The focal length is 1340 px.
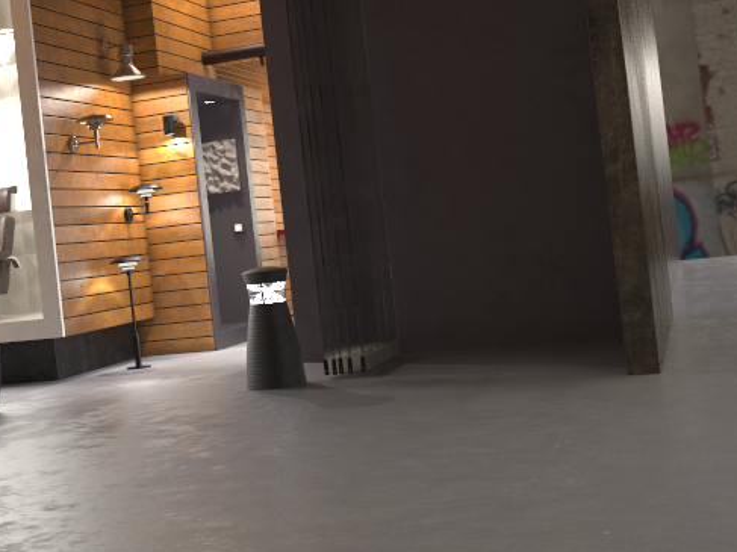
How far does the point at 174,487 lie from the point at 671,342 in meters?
4.16

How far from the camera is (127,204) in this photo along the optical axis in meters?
10.8

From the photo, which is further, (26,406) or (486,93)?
(486,93)

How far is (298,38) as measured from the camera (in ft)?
25.7

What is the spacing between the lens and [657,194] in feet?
31.0

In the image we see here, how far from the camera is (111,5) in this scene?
35.4 ft

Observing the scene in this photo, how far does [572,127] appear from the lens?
8666 mm

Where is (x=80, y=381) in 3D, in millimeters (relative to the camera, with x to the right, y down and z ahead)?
(-2028, 752, 9355)

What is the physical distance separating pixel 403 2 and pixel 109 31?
9.78ft

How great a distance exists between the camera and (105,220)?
1030 cm

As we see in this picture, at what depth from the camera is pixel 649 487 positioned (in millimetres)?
4015

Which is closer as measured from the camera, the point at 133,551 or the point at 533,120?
the point at 133,551

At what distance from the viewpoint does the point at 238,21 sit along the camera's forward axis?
12251 mm

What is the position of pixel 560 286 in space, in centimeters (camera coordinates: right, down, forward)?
(122, 6, 874)

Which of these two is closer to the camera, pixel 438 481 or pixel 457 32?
pixel 438 481

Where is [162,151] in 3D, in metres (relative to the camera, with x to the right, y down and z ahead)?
(-1.71, -1.03, 11.00)

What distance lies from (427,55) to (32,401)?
11.2 feet

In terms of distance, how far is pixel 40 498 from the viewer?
4.76m

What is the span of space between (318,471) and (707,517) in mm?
1610

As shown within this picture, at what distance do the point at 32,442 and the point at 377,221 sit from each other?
9.86 ft

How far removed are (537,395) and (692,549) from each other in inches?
119

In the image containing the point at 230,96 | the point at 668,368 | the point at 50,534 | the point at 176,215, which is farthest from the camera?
the point at 230,96

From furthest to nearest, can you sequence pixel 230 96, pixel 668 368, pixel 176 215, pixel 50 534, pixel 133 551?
pixel 230 96 > pixel 176 215 > pixel 668 368 > pixel 50 534 > pixel 133 551
